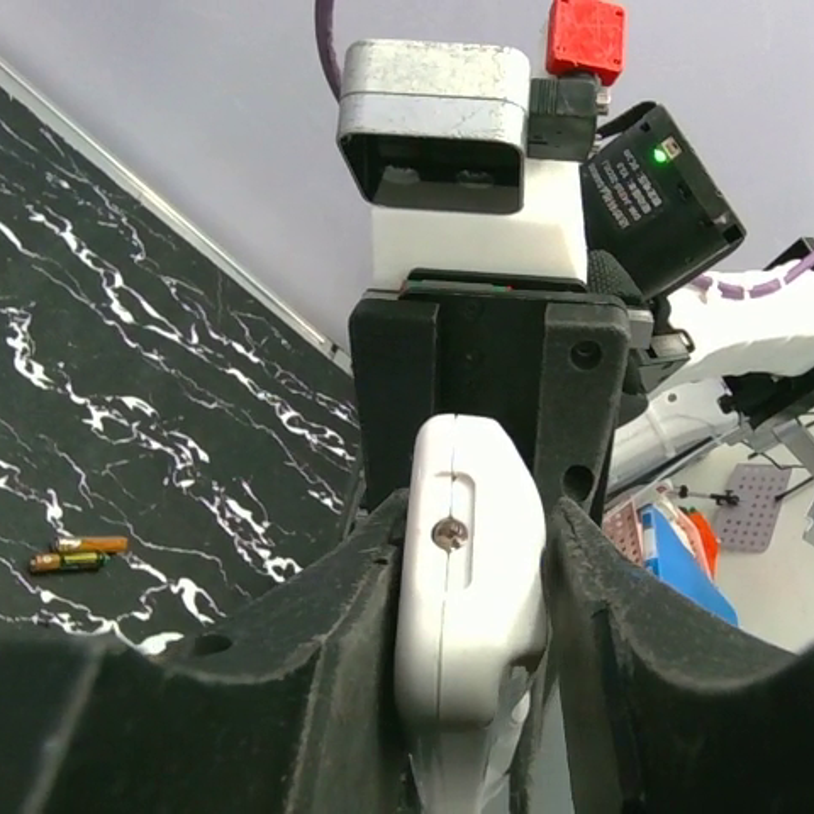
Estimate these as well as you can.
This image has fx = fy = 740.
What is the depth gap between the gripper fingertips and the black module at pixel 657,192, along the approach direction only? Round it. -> 13 centimetres
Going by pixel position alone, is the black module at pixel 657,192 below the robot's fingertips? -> no
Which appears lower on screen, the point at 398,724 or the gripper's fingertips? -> the point at 398,724
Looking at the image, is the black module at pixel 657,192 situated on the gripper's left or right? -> right
